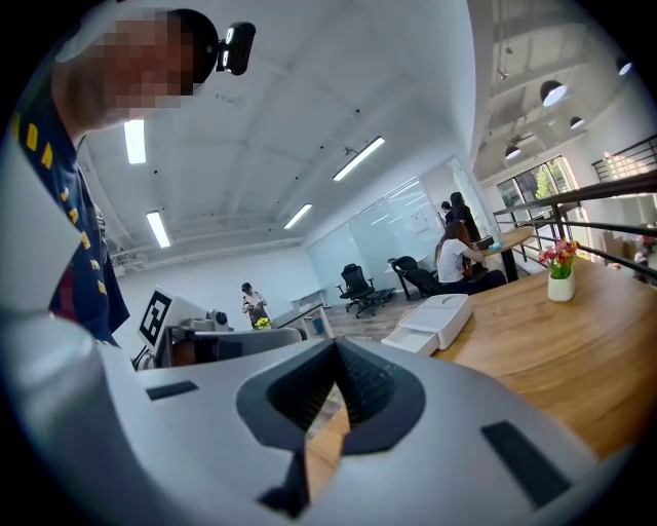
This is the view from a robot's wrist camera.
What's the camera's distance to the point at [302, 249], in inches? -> ~223.4 in
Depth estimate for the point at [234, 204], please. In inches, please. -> ~140.1 in
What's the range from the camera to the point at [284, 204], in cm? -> ~441.2 cm
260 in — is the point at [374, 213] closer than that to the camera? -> yep
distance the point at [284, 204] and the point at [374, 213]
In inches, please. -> ~103.7 in
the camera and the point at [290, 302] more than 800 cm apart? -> nope
